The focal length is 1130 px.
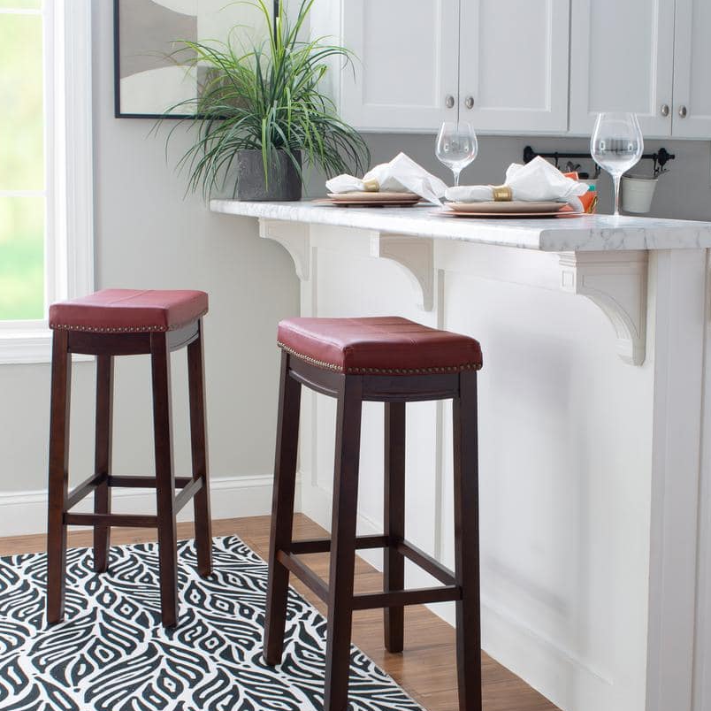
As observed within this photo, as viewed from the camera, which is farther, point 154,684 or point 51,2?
point 51,2

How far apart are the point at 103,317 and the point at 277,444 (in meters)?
0.58

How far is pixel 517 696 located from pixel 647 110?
7.05 ft

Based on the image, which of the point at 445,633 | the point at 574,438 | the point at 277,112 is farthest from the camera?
the point at 277,112

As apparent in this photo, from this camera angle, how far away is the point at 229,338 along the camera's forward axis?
12.7 ft

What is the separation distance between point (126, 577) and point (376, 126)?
1.57m

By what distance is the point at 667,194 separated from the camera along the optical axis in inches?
168

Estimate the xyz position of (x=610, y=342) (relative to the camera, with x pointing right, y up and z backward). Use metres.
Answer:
(0.50, 0.02, -2.24)

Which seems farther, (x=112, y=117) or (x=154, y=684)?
(x=112, y=117)

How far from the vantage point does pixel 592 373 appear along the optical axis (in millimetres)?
2308

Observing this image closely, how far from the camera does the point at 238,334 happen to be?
389cm

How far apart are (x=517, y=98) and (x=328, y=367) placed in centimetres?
174

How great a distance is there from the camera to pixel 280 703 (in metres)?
2.44

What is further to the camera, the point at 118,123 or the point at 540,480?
the point at 118,123

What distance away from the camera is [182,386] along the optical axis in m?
3.82

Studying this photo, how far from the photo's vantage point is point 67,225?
3.64 m

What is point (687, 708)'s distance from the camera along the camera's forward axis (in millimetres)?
2198

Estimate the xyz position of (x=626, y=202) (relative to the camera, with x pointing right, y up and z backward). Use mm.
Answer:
(977, 549, -4132)

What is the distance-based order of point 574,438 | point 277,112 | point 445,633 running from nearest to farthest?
point 574,438 < point 445,633 < point 277,112

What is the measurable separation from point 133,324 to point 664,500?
134cm

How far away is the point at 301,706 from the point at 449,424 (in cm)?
84

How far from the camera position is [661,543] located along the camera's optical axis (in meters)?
2.14

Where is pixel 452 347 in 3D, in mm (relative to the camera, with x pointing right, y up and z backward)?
(192, 16, -2260)
